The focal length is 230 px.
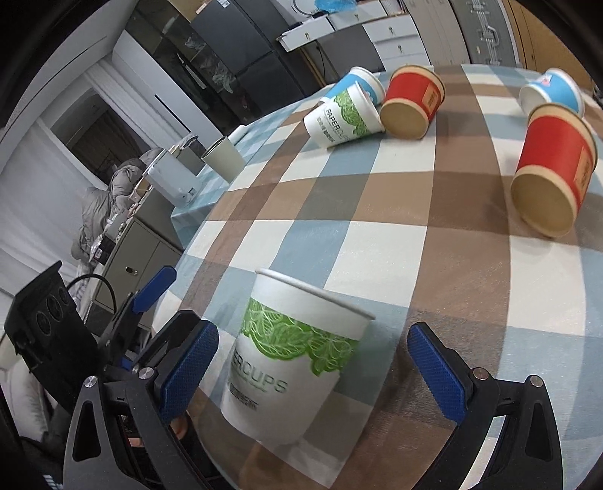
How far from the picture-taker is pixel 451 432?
7.9 cm

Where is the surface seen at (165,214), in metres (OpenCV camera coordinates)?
(-0.680, -0.213, 0.912)

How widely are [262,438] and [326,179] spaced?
240 mm

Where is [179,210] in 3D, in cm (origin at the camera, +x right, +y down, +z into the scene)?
(-53.0, -19.8, 80.6)

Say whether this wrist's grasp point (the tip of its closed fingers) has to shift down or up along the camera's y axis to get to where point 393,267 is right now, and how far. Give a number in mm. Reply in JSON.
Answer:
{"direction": "up", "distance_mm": 31}

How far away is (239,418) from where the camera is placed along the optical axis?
0.098 metres

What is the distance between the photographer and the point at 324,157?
27.1 cm

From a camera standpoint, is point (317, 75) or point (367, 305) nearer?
point (367, 305)

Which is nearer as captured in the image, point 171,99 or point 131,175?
point 131,175

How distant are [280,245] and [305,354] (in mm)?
139

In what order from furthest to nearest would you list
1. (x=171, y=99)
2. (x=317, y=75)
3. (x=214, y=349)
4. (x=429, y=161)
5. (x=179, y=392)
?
(x=171, y=99), (x=317, y=75), (x=429, y=161), (x=214, y=349), (x=179, y=392)

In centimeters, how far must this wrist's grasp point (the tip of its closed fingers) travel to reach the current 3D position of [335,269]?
5.6

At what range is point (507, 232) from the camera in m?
0.115

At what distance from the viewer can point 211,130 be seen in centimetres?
260.1

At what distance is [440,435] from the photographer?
0.081 m

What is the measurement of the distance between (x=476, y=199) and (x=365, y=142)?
15.6cm

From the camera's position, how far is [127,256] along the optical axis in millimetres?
784

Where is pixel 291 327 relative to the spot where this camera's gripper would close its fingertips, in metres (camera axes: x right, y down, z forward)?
(-0.009, -0.008, -0.036)

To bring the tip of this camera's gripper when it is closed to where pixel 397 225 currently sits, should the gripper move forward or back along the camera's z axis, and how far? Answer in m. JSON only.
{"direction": "forward", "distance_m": 0.037}

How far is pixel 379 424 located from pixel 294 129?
449 millimetres

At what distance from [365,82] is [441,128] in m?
0.130

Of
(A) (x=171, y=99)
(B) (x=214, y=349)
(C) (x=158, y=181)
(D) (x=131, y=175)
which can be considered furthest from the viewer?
(A) (x=171, y=99)

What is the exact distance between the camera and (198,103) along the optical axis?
219.1 cm

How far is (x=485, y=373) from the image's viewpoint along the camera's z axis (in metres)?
0.060

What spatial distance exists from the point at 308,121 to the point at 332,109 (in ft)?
0.118

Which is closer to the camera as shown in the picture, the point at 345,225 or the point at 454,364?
the point at 454,364

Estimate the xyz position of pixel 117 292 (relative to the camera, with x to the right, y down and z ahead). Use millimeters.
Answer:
(-847, 142, 736)
